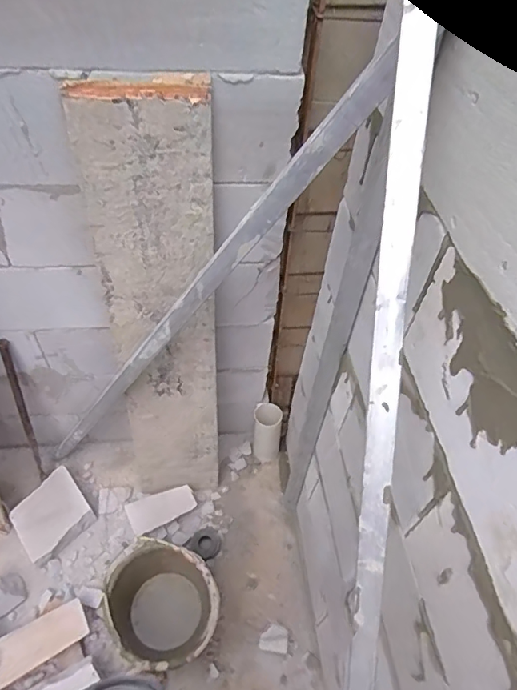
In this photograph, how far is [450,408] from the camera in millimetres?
583

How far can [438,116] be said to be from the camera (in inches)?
22.52

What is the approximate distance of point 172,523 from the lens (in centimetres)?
144.0

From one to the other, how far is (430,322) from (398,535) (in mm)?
351

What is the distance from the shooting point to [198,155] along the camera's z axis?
2.751 feet

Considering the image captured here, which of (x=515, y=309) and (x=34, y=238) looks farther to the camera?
(x=34, y=238)

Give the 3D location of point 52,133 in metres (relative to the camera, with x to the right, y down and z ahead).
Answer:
(-0.337, -0.346, 0.796)

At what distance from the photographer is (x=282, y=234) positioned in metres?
1.043

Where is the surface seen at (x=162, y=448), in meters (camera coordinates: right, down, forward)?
(-0.275, 0.297, 1.397)

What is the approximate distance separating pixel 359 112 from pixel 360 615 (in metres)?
0.614

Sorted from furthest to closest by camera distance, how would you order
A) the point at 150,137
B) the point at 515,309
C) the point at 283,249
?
the point at 283,249 → the point at 150,137 → the point at 515,309

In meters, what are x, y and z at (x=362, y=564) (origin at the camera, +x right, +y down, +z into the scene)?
(0.126, 0.267, 0.591)

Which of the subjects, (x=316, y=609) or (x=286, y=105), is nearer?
(x=286, y=105)

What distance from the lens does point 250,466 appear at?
5.184ft

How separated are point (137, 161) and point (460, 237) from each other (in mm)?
556

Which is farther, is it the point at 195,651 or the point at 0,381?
the point at 0,381

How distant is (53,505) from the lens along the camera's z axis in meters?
1.416

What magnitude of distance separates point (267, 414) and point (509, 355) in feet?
3.526

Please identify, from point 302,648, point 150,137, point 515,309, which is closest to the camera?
point 515,309

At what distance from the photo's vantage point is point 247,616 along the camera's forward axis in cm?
135.9

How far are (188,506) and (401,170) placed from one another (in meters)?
1.221

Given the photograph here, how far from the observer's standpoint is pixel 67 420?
1.476 meters

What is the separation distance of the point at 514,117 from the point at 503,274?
0.466 feet
